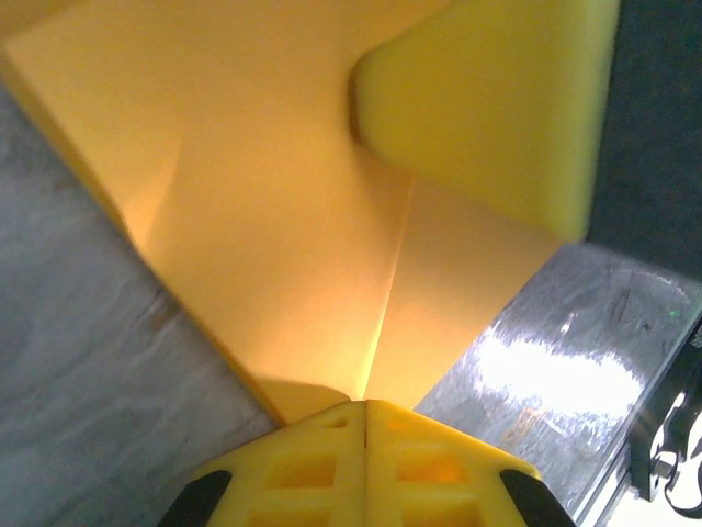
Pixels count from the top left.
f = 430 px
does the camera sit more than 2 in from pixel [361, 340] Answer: yes
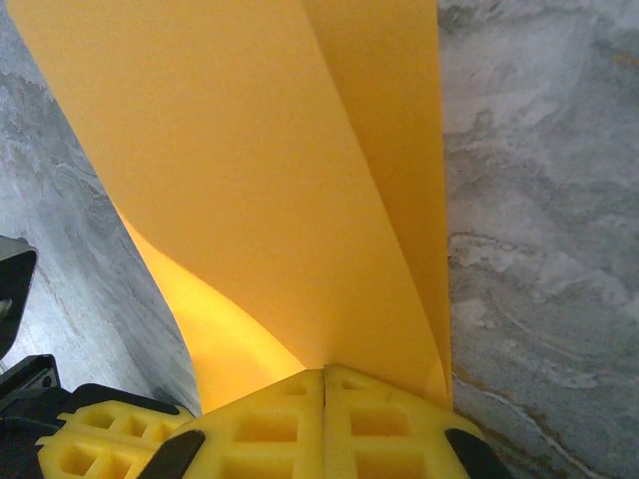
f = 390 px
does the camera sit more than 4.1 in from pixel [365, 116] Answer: no
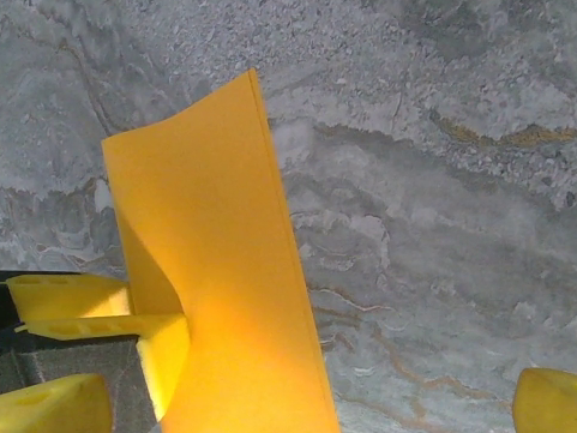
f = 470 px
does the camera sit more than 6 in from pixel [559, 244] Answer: no
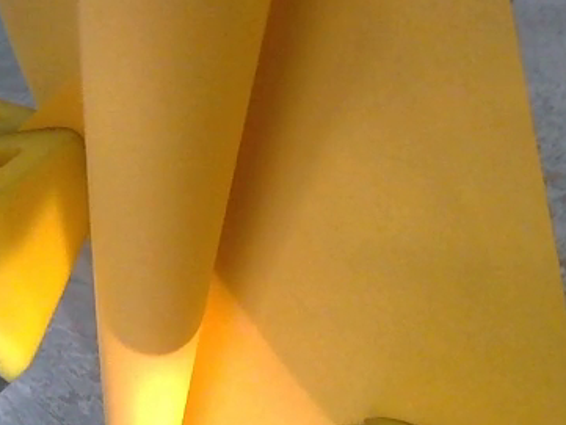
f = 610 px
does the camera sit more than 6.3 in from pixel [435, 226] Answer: no
